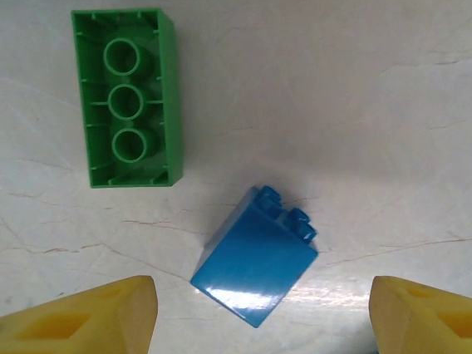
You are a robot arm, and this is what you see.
- To line the upside-down green brick seen at (x=127, y=98) up horizontally with the tipped blue brick seen at (x=253, y=264) in the image, which way should it not slide, right or left? Format: JSON
- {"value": "left"}
- Would a hand coming straight in from the right edge of the frame pass the upside-down green brick seen at (x=127, y=98)'s horizontal position before reaching the tipped blue brick seen at (x=253, y=264)'s? Format: JSON
- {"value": "no"}
- If this picture were rotated 90 degrees clockwise, which of the upside-down green brick seen at (x=127, y=98) or the tipped blue brick seen at (x=253, y=264) would be further left? Format: JSON
- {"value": "the tipped blue brick"}
